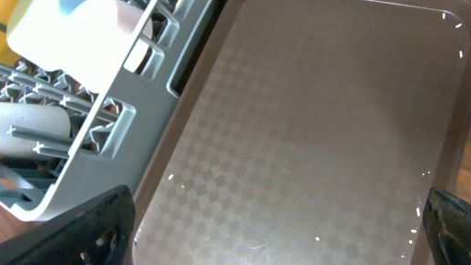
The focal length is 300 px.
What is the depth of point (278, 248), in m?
0.285
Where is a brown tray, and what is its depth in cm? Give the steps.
Pixel: (312, 141)
Opposite edges: (173, 116), (461, 151)
Size in pixels = √((461 - 173)² + (151 - 116)²) = 290 px
Actual size ≈ 31.0 cm
Depth = focal length · actual size / size in pixels = 300 · 31.0 / 290 = 32.1 cm
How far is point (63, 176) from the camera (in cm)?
27.1
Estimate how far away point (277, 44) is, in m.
0.357
